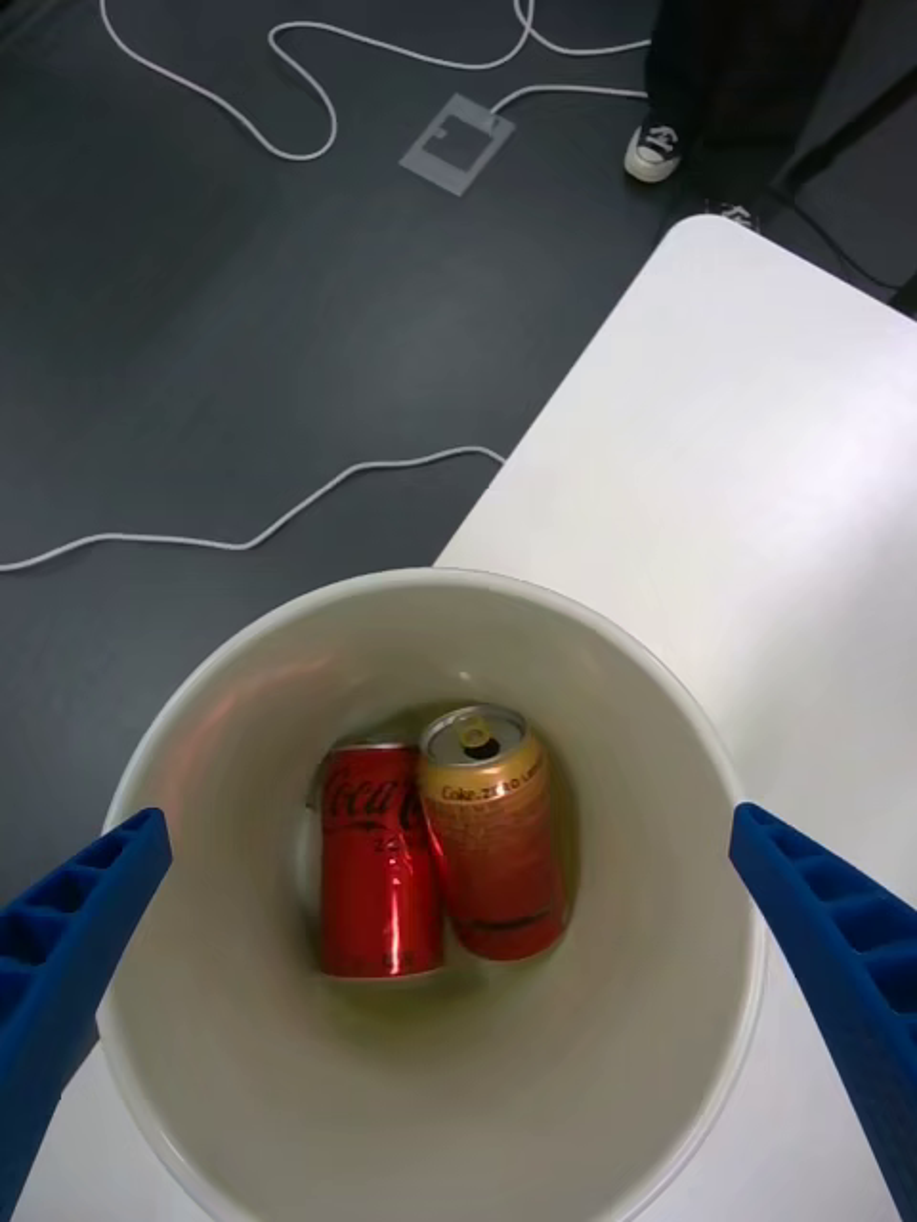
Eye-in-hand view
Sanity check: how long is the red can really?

11.8 centimeters

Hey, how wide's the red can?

5.8 centimeters

